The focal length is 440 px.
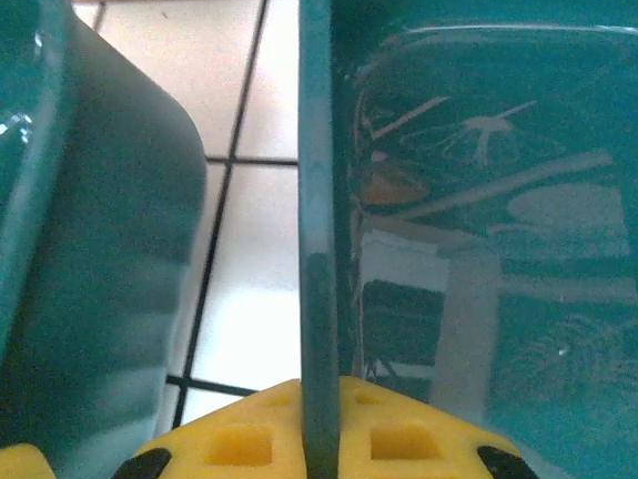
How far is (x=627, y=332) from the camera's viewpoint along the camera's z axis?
0.145 meters

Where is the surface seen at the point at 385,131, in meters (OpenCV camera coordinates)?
(0.026, -0.042, 0.172)

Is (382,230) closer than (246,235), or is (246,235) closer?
(382,230)

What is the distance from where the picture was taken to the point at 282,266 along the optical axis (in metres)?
0.184

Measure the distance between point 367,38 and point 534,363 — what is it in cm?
13.7

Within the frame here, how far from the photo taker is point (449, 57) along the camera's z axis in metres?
0.175

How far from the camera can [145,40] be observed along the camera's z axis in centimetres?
23.3

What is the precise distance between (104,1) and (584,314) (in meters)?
0.284

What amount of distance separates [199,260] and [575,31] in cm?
17.7

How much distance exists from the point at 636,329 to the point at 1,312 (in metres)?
0.180

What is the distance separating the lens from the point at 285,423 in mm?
70

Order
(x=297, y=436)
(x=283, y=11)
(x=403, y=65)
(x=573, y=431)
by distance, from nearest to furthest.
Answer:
(x=297, y=436), (x=573, y=431), (x=403, y=65), (x=283, y=11)

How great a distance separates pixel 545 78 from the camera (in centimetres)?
16.8

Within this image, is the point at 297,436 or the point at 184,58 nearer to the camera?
the point at 297,436

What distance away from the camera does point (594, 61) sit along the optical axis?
0.167 metres

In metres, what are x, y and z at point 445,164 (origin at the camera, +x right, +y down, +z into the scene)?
(0.047, -0.028, 0.166)

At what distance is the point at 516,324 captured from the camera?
0.492ft

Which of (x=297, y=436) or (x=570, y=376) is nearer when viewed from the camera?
(x=297, y=436)

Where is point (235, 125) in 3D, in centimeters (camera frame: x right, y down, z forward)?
(-4.0, -5.4, 20.8)

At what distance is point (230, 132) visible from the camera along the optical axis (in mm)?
207

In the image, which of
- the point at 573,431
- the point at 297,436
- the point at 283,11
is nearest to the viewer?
the point at 297,436

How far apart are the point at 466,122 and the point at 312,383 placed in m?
0.134

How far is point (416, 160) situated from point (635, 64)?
89 mm
